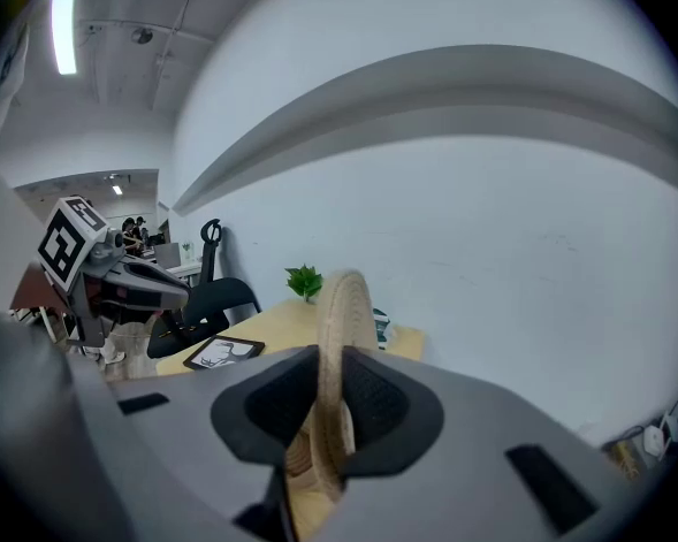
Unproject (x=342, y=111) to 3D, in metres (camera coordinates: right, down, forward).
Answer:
(0.019, -0.566, 0.481)

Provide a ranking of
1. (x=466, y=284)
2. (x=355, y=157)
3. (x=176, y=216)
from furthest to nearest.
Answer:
(x=176, y=216)
(x=355, y=157)
(x=466, y=284)

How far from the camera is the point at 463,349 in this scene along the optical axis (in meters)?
0.467

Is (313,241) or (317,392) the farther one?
(313,241)

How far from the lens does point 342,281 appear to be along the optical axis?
0.144 meters

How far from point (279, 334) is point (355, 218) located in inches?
18.71

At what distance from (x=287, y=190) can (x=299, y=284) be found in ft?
1.401

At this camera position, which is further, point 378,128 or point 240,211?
point 240,211

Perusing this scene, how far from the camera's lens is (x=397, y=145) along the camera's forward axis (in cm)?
44.0

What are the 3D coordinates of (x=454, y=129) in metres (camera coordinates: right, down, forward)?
(0.321, -0.380, 0.344)

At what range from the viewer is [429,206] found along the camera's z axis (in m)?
0.442

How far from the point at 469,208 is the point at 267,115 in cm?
73.1

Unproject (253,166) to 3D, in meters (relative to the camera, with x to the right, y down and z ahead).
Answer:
(-0.477, -0.589, 0.821)

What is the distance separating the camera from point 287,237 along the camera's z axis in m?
0.781

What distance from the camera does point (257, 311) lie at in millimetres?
1078

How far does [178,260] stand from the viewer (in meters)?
1.445

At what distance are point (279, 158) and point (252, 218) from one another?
0.379 metres

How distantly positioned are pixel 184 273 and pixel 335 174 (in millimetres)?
1727

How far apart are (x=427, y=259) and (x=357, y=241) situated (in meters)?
0.235

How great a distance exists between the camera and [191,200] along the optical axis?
5.351 ft

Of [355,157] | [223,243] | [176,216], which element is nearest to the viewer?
[355,157]

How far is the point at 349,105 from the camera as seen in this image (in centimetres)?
44.9

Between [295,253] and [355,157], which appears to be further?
[295,253]
